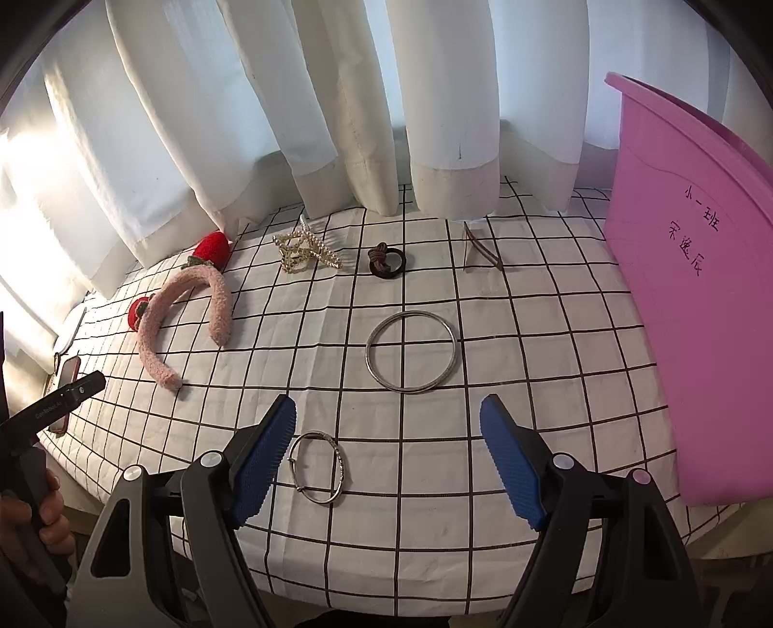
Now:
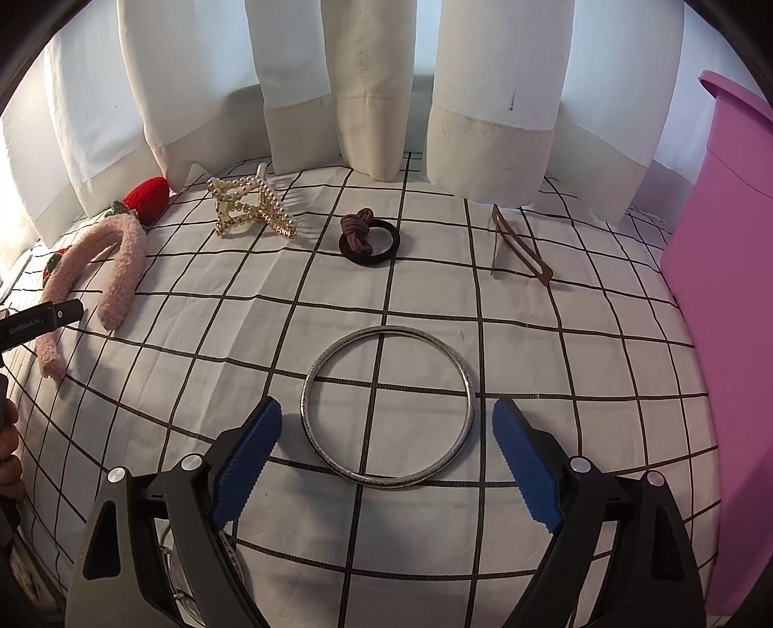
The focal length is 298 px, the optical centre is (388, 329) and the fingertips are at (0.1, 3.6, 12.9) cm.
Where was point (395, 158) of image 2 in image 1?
[393, 199]
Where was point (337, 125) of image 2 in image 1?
[348, 181]
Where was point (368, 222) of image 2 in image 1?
[385, 251]
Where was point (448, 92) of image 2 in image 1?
[418, 153]
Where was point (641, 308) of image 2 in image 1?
[579, 271]
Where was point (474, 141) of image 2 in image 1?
[441, 184]
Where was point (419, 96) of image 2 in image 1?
[399, 143]
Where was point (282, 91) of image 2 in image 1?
[303, 162]
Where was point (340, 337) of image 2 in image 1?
[380, 322]
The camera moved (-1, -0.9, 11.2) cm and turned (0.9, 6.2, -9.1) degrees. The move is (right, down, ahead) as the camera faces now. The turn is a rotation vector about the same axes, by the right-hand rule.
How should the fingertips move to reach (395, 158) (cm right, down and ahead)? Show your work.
Match in image 1: (393, 199)
Lens distortion: too large to triangulate
Depth ≈ 20.5 cm
Right of the camera ≈ 0.6 cm
Down from the camera ≈ -13.3 cm
From the fingertips = (right, down, depth) - fingertips = (0.6, -13.3, 20.5) - (0.1, 3.6, 12.9) = (0.5, -16.9, 7.6) cm
Between the fingers? no
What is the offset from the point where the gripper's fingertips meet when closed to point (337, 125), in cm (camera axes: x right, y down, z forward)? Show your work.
Match in image 1: (348, 181)
Lens distortion: too large to triangulate
Depth ≈ 20.0 cm
Right of the camera ≈ -4.2 cm
Down from the camera ≈ -16.7 cm
From the fingertips = (right, down, depth) - fingertips = (-4.2, -16.7, 20.0) - (0.1, 3.6, 12.9) = (-4.3, -20.3, 7.1) cm
Between the fingers? no
